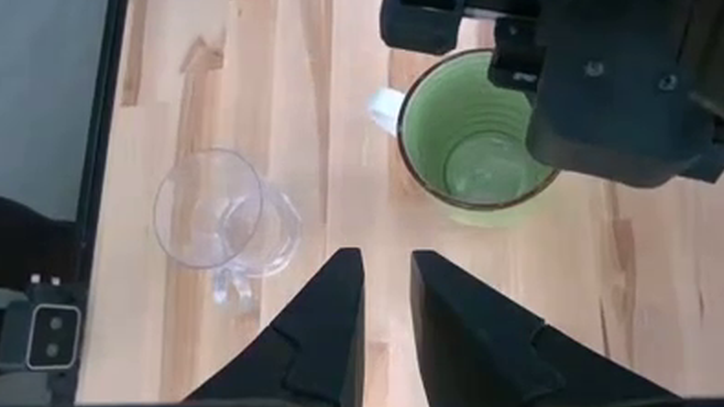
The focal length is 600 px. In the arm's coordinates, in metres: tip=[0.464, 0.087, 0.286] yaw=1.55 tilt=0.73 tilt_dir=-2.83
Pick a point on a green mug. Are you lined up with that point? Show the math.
Green mug: pixel (459, 120)
Going straight down, the gripper lands at: (488, 344)
Offset right in the picture ≈ -0.004 m
Offset up in the picture ≈ 0.126 m
Picture right, in the arm's axes = (cos(yaw), sin(yaw)) = (cos(1.55), sin(1.55)) = (0.021, 1.000)
Picture up, in the arm's axes = (-sin(yaw), cos(yaw)) = (-1.000, 0.021)
Move = offset right × picture right + offset up × picture up = -0.004 × (0.021, 1.000) + 0.126 × (-1.000, 0.021) = (-0.126, -0.001) m
New position = tip + move = (0.464, 0.087) + (-0.126, -0.001) = (0.338, 0.086) m
Length of the move = √((-0.126)² + (-0.001)²) = 0.126 m
Lined up (within 0.02 m)? 0.126 ≥ 0.02, so no
